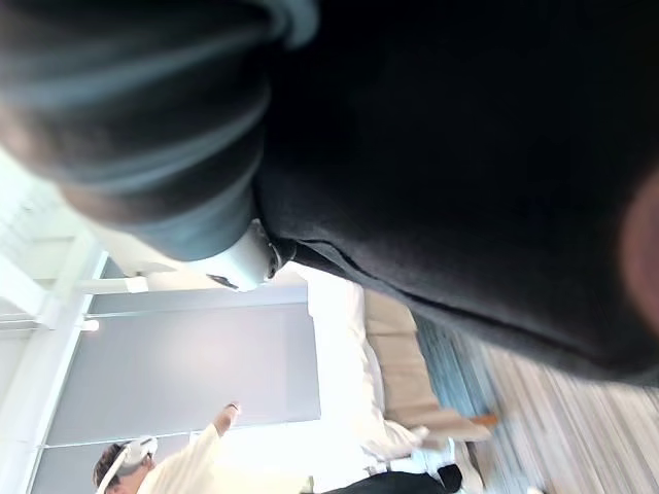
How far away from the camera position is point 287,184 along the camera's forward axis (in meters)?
0.070

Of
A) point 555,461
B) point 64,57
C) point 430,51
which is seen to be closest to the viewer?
point 64,57

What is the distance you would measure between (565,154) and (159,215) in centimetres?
8.0

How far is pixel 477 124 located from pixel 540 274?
35mm

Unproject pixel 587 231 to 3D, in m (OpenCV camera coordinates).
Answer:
(0.054, -0.006, 0.063)

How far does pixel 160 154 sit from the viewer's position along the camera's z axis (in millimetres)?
51

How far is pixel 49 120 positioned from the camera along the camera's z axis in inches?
1.79

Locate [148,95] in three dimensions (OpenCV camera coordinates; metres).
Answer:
(-0.026, -0.024, 0.046)

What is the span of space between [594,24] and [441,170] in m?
0.032

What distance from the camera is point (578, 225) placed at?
0.064 meters

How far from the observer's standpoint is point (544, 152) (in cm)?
6.2

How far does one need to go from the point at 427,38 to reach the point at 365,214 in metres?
0.036

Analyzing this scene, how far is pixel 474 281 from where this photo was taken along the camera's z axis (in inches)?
2.82

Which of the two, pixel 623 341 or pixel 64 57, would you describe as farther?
pixel 623 341

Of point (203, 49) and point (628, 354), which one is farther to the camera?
point (628, 354)

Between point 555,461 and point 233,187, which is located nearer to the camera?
point 233,187

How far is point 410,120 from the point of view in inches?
2.67

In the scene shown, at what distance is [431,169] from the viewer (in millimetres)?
70

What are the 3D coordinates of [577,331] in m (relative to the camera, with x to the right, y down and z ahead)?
(0.057, 0.016, 0.069)

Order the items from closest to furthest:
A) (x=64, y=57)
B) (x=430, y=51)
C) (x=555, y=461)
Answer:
(x=64, y=57) → (x=430, y=51) → (x=555, y=461)

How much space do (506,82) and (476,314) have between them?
0.170 feet

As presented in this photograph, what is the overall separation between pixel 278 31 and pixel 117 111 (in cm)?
3.0

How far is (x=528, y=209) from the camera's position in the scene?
0.216ft
